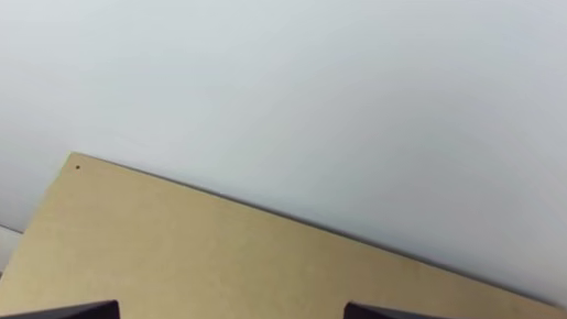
pixel (133, 17) vs pixel (275, 249) nearer camera = Pixel (133, 17)
pixel (422, 0) depth (from camera) = 366 mm
distance between pixel (44, 22) and pixel (84, 13) = 61 mm
line length pixel (133, 17) to pixel (497, 40) = 419 mm
pixel (62, 264) → pixel (275, 249) length = 301 mm
pixel (84, 13) z-depth = 383 mm
